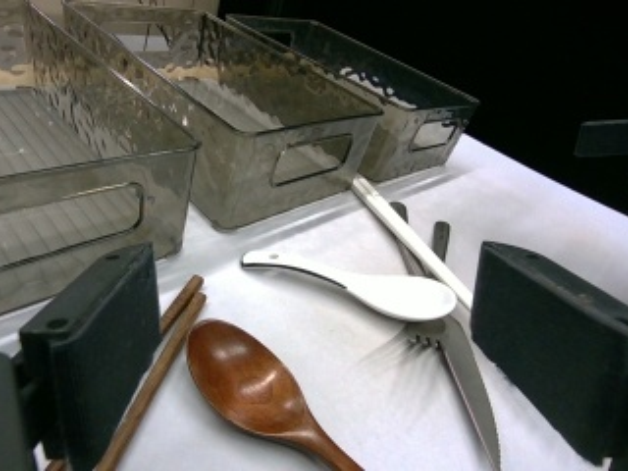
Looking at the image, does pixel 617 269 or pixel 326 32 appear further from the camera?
pixel 326 32

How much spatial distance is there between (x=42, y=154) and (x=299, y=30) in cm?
40.5

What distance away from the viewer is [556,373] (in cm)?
7.8

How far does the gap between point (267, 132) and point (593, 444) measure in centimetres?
22.3

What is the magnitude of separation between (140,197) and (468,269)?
0.254 metres

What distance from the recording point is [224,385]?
187 mm

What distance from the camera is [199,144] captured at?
222 mm

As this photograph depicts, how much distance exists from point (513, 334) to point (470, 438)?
163 millimetres

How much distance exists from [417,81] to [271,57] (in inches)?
7.04

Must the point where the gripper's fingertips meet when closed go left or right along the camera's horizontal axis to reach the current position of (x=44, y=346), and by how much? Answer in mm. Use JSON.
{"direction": "left", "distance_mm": 41}

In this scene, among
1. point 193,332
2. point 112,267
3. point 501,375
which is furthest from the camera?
point 501,375

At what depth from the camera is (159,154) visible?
0.672 ft

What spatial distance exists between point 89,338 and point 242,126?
1.294 feet

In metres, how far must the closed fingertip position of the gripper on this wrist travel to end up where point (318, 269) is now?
0.158

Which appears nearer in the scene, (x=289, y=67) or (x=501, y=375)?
(x=501, y=375)

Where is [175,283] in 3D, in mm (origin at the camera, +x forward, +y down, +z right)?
(244, 28, -81)

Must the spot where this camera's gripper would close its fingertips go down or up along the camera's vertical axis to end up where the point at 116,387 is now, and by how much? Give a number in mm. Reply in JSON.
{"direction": "down", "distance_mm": 20}

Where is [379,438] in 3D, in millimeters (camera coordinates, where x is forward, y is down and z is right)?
(206, 97, 31)

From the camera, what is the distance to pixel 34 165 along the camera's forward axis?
0.285 m

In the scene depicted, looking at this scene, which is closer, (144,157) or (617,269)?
(144,157)

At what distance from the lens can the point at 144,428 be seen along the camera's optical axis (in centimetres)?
17.5

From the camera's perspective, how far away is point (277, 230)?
31.3cm

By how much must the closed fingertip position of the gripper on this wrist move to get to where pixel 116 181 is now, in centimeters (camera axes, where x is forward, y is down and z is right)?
(8.1, -3.3, -9.5)

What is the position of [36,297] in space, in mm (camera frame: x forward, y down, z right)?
(200, 31, -137)

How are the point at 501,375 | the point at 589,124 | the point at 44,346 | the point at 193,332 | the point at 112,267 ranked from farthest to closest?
the point at 589,124, the point at 501,375, the point at 193,332, the point at 112,267, the point at 44,346

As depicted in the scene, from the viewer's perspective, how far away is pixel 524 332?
0.279 feet

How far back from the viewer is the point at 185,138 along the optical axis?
22.9 centimetres
